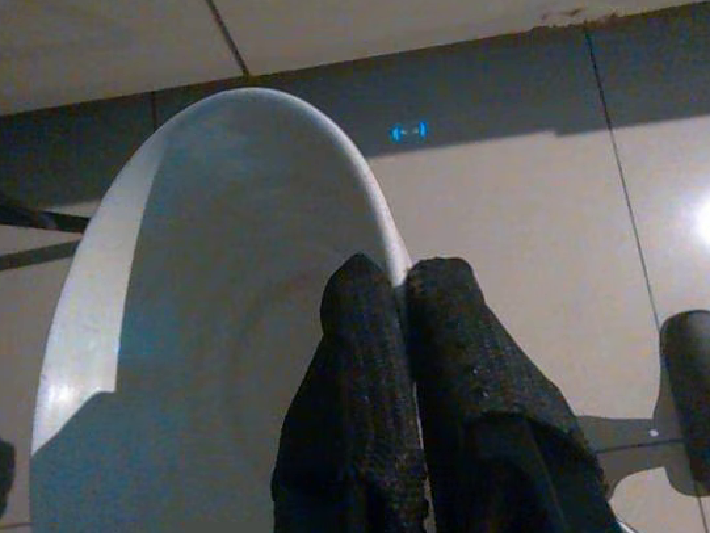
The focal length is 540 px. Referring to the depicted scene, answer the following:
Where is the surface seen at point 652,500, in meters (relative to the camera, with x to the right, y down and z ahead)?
(0.321, 0.252, 0.574)

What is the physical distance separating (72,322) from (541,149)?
587mm

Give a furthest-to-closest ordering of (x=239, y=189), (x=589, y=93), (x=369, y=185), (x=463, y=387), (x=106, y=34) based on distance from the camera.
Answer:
(x=589, y=93)
(x=106, y=34)
(x=239, y=189)
(x=369, y=185)
(x=463, y=387)

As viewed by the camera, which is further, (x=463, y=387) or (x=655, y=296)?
(x=655, y=296)

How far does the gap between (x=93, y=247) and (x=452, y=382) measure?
0.16m

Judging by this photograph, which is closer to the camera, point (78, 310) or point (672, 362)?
point (78, 310)

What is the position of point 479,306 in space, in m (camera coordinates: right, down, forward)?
(0.018, 0.006, 0.077)

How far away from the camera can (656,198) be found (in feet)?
2.06

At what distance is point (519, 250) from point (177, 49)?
1.495 ft

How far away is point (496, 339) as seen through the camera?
7.1 centimetres

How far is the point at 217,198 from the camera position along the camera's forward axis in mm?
182

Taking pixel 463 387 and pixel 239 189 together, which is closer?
pixel 463 387

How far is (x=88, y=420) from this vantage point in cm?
18.5

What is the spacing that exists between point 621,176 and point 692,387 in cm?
25.1

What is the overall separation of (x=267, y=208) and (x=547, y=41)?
620mm

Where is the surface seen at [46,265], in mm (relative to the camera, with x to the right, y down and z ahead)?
(-385, -1, 660)

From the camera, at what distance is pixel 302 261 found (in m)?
0.17

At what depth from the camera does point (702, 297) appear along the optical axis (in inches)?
23.83

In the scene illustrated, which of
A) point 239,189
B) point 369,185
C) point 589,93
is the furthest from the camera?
point 589,93

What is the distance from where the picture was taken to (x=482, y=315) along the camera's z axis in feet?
0.25

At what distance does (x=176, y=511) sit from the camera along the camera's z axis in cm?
18.0

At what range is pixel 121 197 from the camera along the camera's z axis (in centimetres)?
18.8

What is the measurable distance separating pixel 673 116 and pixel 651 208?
120 mm
